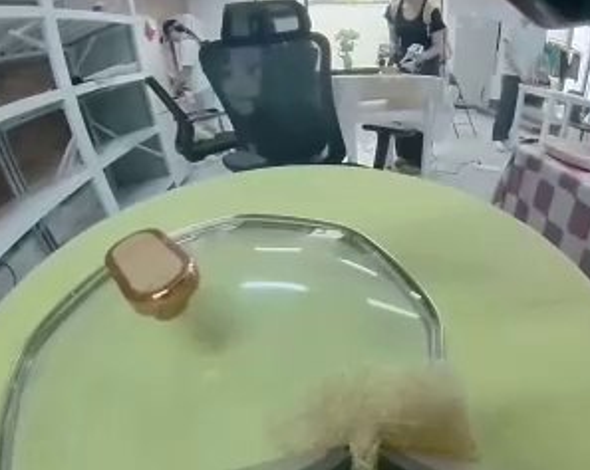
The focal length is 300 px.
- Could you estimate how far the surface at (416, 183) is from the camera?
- Approx. 36.6 centimeters
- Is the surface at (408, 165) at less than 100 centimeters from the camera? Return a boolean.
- False
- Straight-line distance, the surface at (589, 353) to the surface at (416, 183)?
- Approx. 28.1 centimeters
